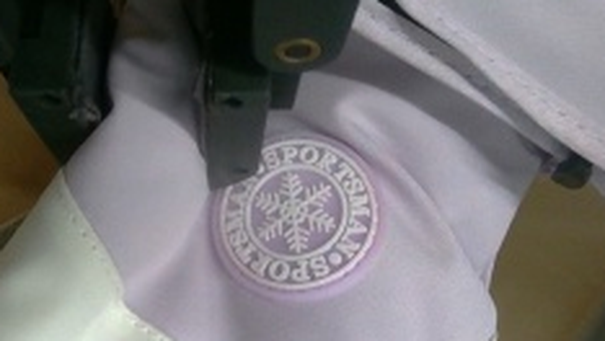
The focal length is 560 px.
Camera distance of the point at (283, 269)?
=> about 9.1 centimetres
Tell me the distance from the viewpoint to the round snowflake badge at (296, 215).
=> about 9.3 centimetres
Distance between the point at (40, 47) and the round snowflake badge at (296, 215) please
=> about 4.7 centimetres
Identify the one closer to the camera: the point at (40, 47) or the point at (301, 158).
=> the point at (40, 47)
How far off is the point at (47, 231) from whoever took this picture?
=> about 8.0 centimetres
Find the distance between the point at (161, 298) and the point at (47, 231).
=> about 2.0 centimetres
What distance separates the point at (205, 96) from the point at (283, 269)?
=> about 3.1 centimetres
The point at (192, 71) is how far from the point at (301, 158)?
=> about 2.3 centimetres
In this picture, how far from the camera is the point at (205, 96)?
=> about 8.0 centimetres
